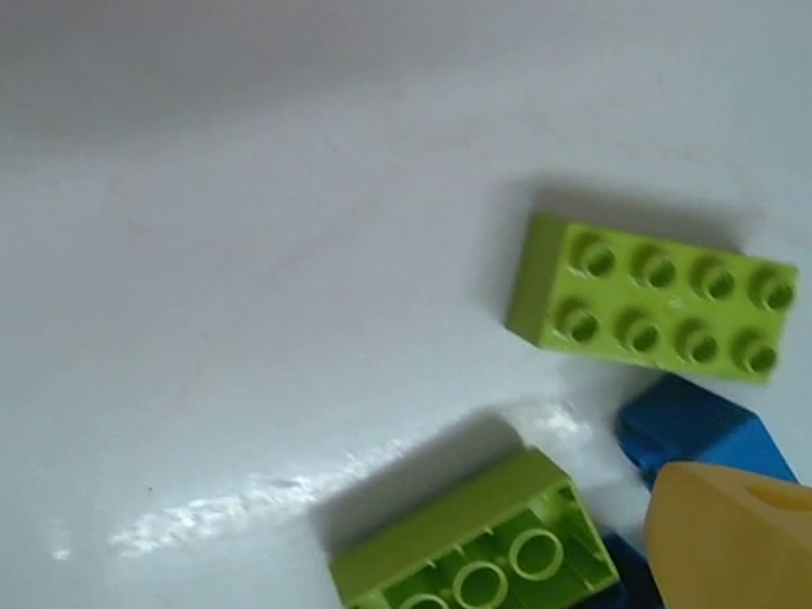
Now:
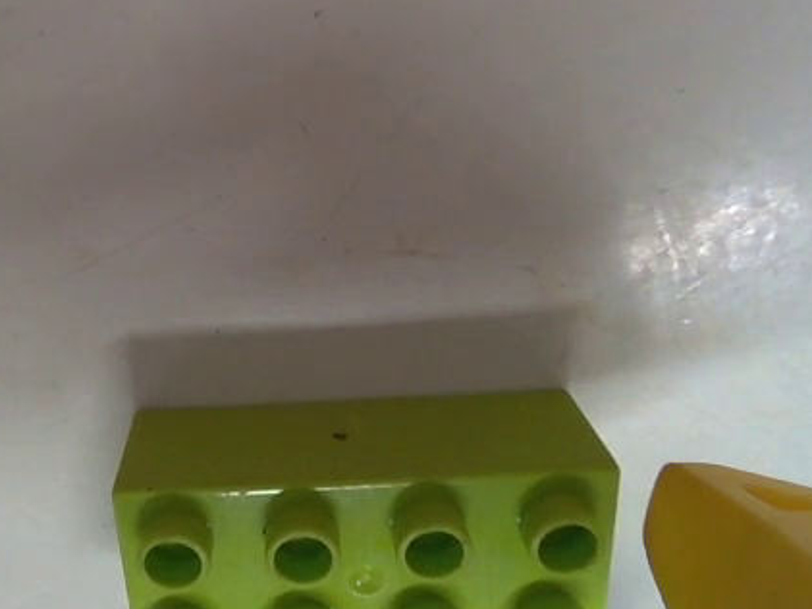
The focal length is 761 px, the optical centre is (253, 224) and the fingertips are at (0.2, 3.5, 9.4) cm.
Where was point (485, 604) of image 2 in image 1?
[724, 335]
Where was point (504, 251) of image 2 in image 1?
[732, 170]
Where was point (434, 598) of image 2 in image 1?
[702, 325]
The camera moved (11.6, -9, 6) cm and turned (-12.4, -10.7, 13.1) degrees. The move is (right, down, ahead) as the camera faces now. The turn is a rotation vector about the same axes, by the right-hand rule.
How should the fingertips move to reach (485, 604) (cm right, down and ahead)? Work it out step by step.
Match in image 1: (724, 335)
Lens distortion: small
With the camera's turn undone = (724, 335) rotated by (12.4, 10.7, -13.1) degrees = (949, 29)
Disparity in y = 29 − 604 = -575 px
Pixels from centre = 29 − 224 = -195 px
Depth = (focal length × move down − pixels from centre × move ahead) / disparity = (761 × (-9) − (-195) × 6) / (-575) = (-6849 − (-1170)) / (-575) = -5679 / (-575) = 9.9 cm
Right of the camera = (x − centre x) × depth / focal length = (485 − 253) × 9.9 / 761 = 3.0 cm
Down from the camera = (y − centre y) × depth / focal length = (604 − 224) × 9.9 / 761 = 4.9 cm
Offset = (right, down, depth) − fingertips = (3.0, 4.9, 9.9) − (0.2, 3.5, 9.4) = (2.8, 1.4, 0.5) cm
Would the fingertips close on that exact spot? maybe
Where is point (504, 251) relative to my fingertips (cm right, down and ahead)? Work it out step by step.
Match in image 1: (732, 170)
Lens distortion: small
With the camera's turn undone = (732, 170) rotated by (12.4, 10.7, -13.1) degrees = (946, -176)
Disparity in x = 946 − 504 = 442 px
Pixels from centre = 946 − 253 = 693 px
Depth = (focal length × move right − pixels from centre × move ahead) / disparity = (761 × 11.6 − 693 × 6) / 442 = (8827.6 − 4158) / 442 = 4669.6 / 442 = 10.6 cm
Right of the camera = (x − centre x) × depth / focal length = (504 − 253) × 10.6 / 761 = 3.5 cm
Down from the camera = (y − centre y) × depth / focal length = (251 − 224) × 10.6 / 761 = 0.4 cm
Offset = (right, down, depth) − fingertips = (3.5, 0.4, 10.6) − (0.2, 3.5, 9.4) = (3.3, -3.1, 1.2) cm
Would the fingertips close on that exact spot? no
